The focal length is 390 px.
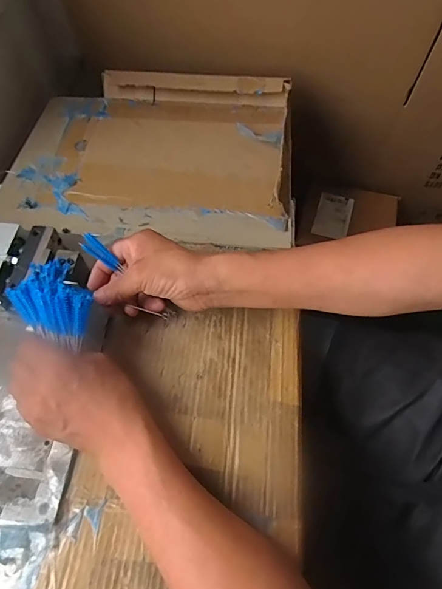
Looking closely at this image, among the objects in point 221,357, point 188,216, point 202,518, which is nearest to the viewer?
point 202,518

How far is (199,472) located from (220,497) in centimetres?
2.8

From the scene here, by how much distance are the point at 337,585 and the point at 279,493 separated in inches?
6.22

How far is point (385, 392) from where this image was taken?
47.7 cm

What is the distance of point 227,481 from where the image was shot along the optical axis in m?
0.36

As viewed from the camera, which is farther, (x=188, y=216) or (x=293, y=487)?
(x=188, y=216)

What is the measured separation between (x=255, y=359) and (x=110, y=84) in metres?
0.53

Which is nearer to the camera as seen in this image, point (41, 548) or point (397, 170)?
point (41, 548)

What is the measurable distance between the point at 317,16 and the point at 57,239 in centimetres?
52.3

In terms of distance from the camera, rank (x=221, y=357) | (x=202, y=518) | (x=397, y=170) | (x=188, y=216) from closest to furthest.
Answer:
(x=202, y=518) → (x=221, y=357) → (x=188, y=216) → (x=397, y=170)

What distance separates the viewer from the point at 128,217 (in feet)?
1.70

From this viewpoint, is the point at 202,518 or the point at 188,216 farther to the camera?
the point at 188,216

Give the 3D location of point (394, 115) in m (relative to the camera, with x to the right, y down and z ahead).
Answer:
(0.339, -0.349, 0.755)

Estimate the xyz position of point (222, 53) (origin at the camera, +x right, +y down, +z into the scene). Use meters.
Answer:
(0.003, -0.429, 0.688)

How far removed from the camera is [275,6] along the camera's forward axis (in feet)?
1.97

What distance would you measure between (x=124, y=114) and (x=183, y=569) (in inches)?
24.81

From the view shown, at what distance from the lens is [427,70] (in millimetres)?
661

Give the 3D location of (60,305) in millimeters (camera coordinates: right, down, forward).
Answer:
(-142, 10, 341)

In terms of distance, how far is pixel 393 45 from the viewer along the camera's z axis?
2.062 feet

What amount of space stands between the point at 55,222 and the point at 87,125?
0.21m

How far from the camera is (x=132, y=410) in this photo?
343 millimetres

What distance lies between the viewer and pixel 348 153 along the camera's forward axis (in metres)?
0.84

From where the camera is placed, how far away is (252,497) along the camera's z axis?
352 millimetres
